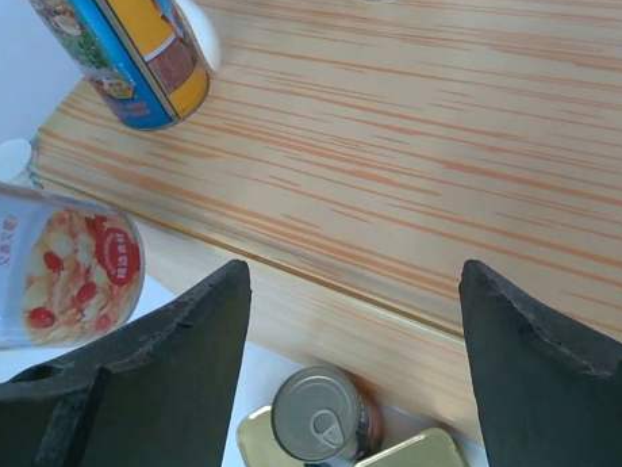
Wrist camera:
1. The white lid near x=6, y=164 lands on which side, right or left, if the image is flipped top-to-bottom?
left
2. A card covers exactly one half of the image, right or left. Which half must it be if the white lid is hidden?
left
